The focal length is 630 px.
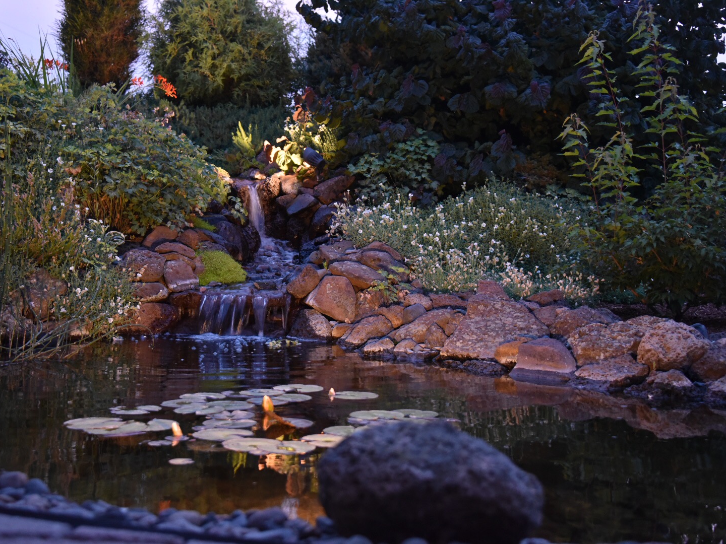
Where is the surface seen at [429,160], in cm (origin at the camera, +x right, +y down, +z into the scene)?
(104, -174, 977)

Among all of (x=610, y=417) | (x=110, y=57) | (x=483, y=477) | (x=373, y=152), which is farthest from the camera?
(x=110, y=57)

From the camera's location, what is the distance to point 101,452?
2890 millimetres

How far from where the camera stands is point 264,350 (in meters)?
6.09

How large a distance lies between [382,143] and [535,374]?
5261mm

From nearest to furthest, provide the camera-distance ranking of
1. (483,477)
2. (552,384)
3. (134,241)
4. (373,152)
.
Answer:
(483,477)
(552,384)
(134,241)
(373,152)

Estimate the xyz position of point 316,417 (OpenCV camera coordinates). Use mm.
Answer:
(-262, 817, 3512)

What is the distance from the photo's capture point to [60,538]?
1.66m

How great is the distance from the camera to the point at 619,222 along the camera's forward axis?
5.57m

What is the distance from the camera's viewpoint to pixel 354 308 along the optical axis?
6984 mm

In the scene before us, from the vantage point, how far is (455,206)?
8.69 m

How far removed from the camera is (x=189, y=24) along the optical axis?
14.4 m

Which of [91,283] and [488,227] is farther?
[488,227]

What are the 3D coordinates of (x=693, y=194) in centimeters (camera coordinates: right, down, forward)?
(285, -67, 545)

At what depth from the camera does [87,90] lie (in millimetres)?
9436

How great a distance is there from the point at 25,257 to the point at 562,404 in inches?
206

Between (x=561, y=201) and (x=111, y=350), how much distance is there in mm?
6267

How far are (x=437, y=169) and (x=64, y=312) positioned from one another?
5.45 m

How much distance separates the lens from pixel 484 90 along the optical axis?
8.99 metres

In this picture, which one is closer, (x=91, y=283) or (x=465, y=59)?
(x=91, y=283)

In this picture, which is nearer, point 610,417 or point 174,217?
point 610,417

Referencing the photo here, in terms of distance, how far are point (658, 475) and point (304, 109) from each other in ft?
34.2

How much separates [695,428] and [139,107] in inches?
424
